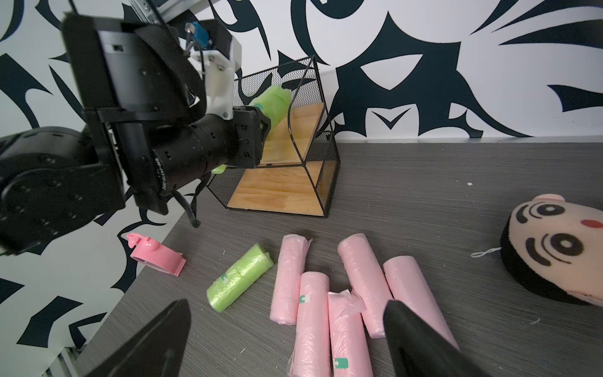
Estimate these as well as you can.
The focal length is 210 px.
**Question:** Compared with the plush doll at (537, 238), does the lime-green roll at (254, 263) need the focus ring turned more toward minimum focus?
**Answer:** no

**Question:** Should a person facing the camera turn right to look at the plush doll at (537, 238)?
**Answer:** no

**Question:** If the lime-green roll at (254, 263) slides right in the image, does the sideways gap between it and the labelled pink roll at (363, 269) get smaller?
**Answer:** yes

**Question:** If the labelled pink roll at (363, 269) were moved halfway toward the plush doll at (537, 238), would it then be right of the plush doll at (537, 238) in the camera's view?
**Answer:** no

